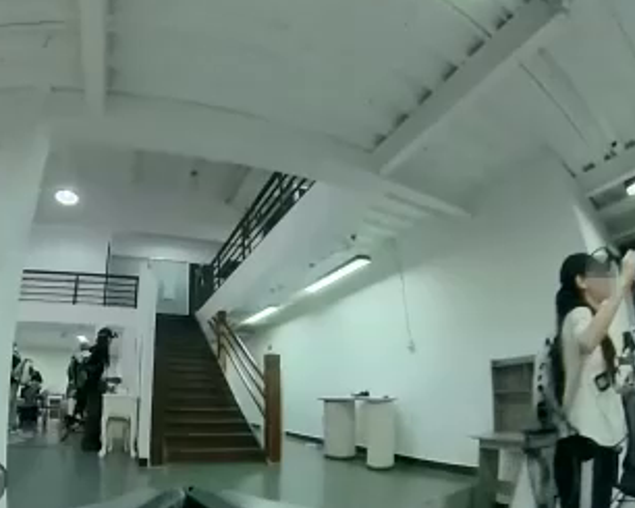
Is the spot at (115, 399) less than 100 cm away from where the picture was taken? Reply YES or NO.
NO
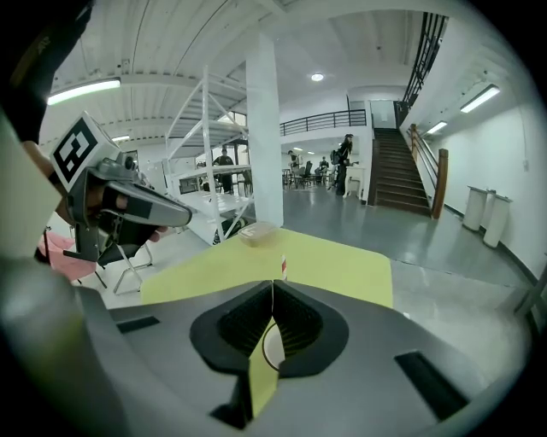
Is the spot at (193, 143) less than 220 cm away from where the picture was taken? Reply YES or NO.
YES
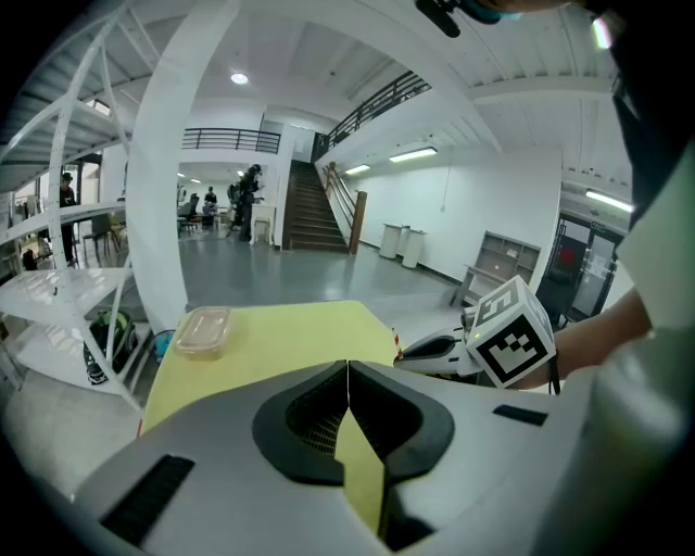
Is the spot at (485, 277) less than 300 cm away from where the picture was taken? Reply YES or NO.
YES
